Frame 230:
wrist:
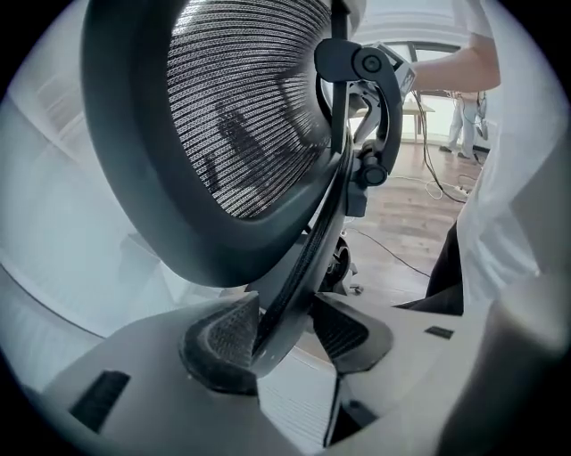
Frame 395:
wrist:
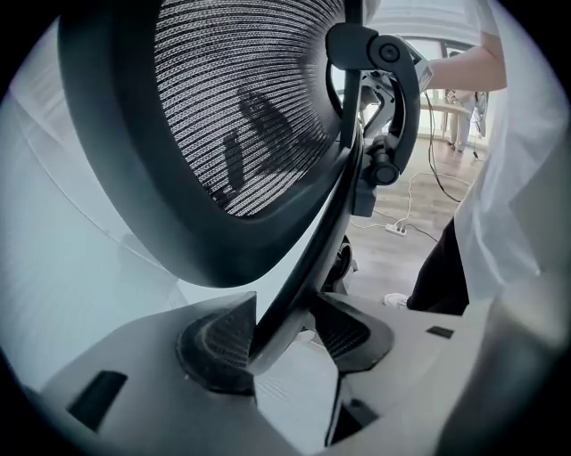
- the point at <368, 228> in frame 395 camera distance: 1.14 m
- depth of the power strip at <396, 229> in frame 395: 1.01 m
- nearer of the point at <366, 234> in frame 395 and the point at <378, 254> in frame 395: The point at <378, 254> in frame 395
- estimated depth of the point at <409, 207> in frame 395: 1.06 m
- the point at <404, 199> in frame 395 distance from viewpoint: 1.13 m
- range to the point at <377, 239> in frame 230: 1.07 m
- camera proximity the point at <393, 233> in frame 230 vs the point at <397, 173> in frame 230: The point at <393, 233> in frame 230
